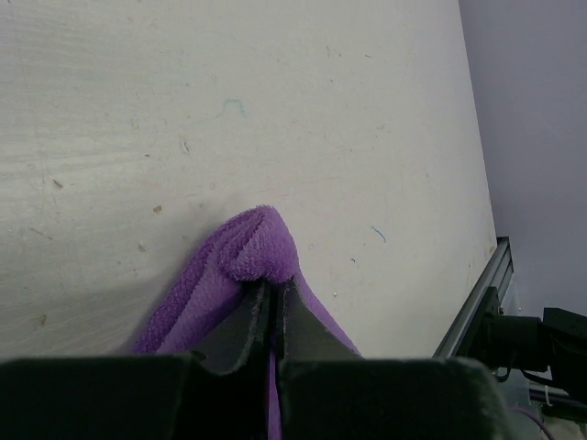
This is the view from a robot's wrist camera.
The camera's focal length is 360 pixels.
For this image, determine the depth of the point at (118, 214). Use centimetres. About 12.1 centimetres.
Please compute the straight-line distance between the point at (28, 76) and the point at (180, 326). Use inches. About 3.5 inches.
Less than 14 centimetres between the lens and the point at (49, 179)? Yes.
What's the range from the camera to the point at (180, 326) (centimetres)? About 11.7 centimetres.
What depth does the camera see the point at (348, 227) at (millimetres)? About 237 millimetres.
